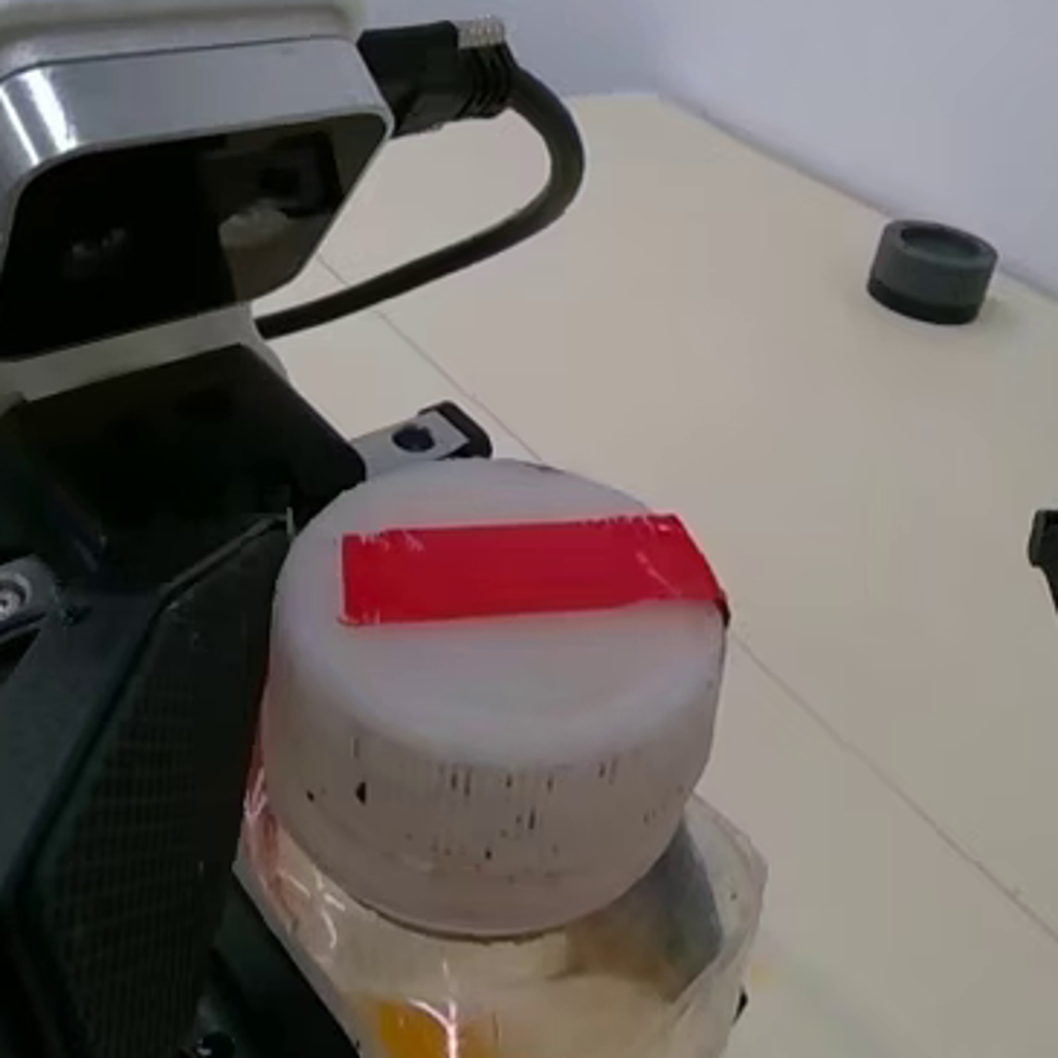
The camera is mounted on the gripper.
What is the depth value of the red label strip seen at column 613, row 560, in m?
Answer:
0.103m
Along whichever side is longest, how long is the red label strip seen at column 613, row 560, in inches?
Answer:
1.3in
